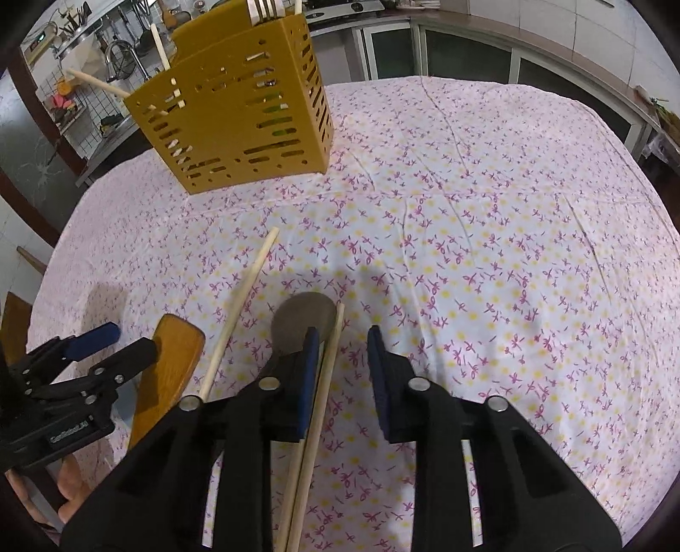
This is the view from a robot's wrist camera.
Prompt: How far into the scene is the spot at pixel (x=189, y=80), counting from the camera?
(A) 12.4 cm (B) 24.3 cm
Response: (A) 12.4 cm

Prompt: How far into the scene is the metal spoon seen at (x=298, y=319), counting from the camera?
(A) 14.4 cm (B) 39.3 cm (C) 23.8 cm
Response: (A) 14.4 cm

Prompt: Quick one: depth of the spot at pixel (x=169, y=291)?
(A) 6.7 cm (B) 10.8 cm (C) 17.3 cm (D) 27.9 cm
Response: (C) 17.3 cm

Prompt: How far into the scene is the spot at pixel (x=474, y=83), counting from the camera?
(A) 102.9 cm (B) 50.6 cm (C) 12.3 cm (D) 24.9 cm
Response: (D) 24.9 cm

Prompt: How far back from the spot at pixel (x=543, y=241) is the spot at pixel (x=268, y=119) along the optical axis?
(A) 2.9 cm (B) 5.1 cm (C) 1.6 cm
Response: (A) 2.9 cm

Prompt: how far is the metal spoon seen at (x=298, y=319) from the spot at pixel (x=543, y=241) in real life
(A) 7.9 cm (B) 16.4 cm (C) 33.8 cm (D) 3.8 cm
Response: (B) 16.4 cm

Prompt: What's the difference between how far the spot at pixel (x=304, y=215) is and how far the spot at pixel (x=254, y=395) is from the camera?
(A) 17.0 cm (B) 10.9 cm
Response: (B) 10.9 cm

